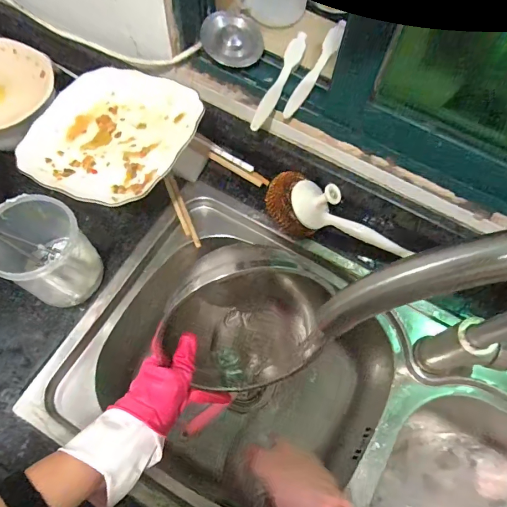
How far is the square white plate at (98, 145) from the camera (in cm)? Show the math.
Opposite edges: (151, 75), (66, 196)
Physical size ≈ 18.2 cm
Size in pixels = √((151 - 66)² + (196 - 75)²) = 148 px
Focal length ≈ 390 px
Depth = focal length · physical size / size in pixels = 390 · 18.2 / 148 = 48.0 cm
